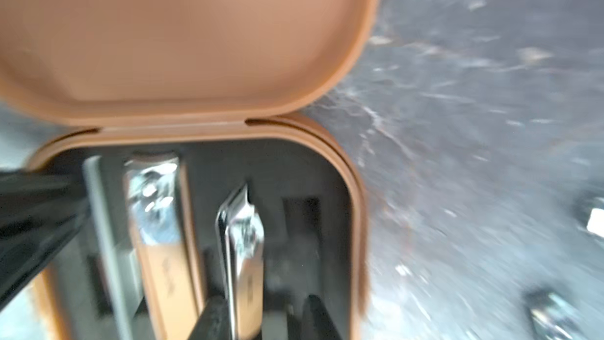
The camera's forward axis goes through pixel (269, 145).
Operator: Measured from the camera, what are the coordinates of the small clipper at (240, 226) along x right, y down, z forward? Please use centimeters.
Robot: (-0.9, 2.9, 11.6)
